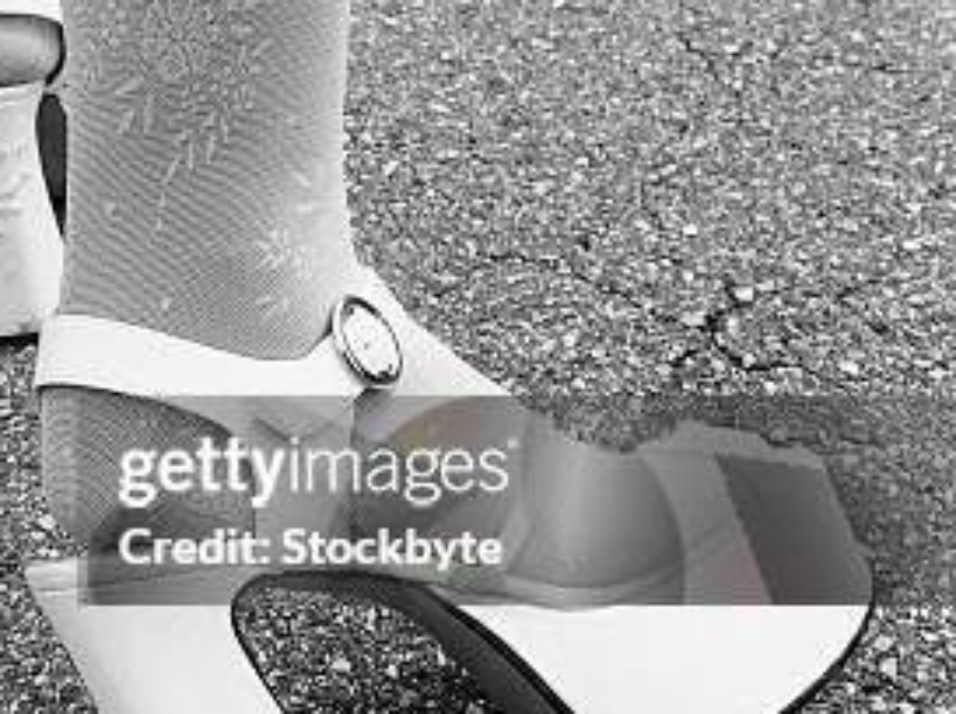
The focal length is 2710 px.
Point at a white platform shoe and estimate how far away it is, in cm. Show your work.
Position in the image: (520, 635)
Edges: (92, 698), (849, 537)
Apparent span = √((849 − 92)² + (698 − 537)²) = 774 px
Real span ≈ 19.9 cm
Depth = focal length × real span / apparent span = 2710 × 19.9 / 774 = 69.7 cm
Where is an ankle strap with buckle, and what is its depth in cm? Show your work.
Position in the image: (232, 372)
Edges: (36, 369), (400, 358)
Apparent span = √((400 − 36)² + (369 − 358)²) = 364 px
Real span ≈ 9.0 cm
Depth = focal length × real span / apparent span = 2710 × 9.0 / 364 = 67.0 cm
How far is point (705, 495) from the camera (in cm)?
77.8
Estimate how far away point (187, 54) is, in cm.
64.4
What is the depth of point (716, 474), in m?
0.788
